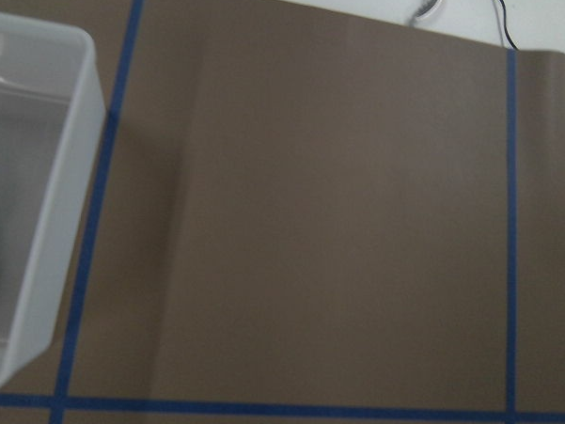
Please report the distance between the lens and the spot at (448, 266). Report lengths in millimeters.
421 millimeters
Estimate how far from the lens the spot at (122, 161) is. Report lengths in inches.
14.9 inches
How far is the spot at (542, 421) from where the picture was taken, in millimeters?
413 millimeters
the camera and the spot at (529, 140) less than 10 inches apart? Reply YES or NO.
NO
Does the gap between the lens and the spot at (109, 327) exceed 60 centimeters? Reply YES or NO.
NO
